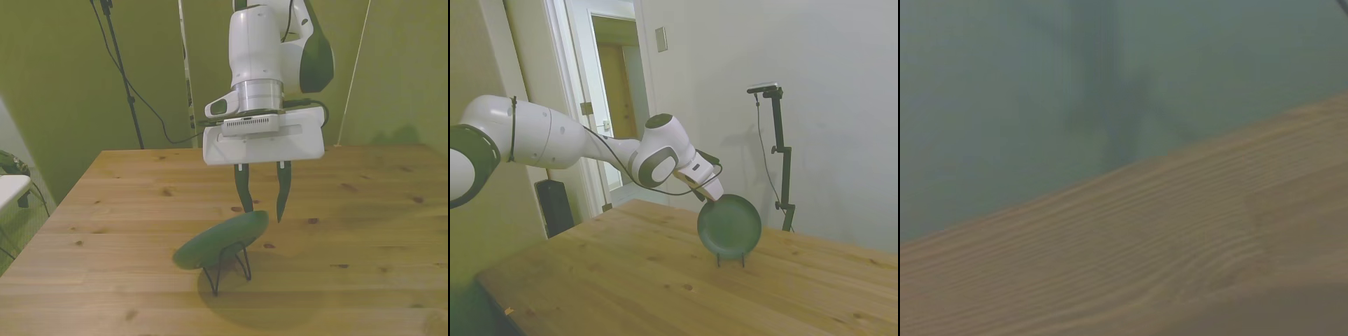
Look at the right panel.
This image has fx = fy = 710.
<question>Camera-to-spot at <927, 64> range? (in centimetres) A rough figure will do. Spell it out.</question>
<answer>Seventy-one centimetres</answer>
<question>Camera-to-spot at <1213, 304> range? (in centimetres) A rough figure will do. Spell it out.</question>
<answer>Thirty-four centimetres</answer>
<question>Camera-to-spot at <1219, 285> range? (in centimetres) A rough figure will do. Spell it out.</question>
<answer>Thirty-five centimetres</answer>
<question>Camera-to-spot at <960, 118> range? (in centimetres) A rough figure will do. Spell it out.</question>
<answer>Seventy-seven centimetres</answer>
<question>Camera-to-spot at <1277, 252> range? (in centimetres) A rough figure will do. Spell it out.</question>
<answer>Thirty-five centimetres</answer>
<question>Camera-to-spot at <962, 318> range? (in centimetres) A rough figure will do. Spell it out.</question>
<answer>Thirty-seven centimetres</answer>
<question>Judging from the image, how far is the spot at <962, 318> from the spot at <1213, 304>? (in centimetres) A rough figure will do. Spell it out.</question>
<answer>Thirteen centimetres</answer>
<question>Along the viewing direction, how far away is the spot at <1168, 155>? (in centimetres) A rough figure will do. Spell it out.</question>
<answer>Thirty-nine centimetres</answer>
